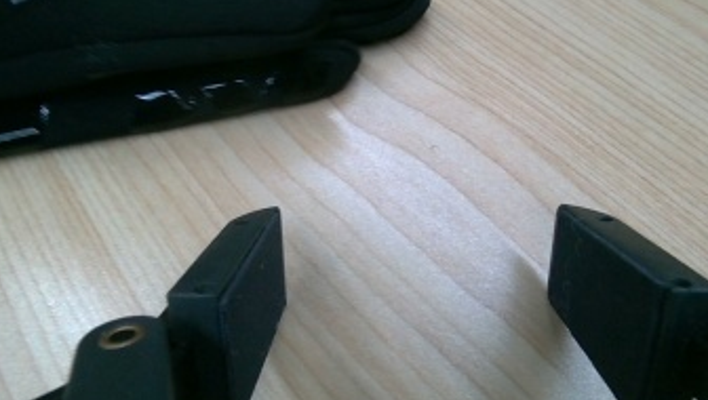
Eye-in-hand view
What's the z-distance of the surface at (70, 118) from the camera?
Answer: 12.5 centimetres
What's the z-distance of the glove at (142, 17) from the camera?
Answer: 12.4 centimetres
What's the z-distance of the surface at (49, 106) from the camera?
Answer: 12.5 centimetres
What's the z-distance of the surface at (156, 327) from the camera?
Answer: 6.3 centimetres
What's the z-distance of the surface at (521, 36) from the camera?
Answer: 14.4 centimetres
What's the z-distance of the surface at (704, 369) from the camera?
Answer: 6.0 centimetres
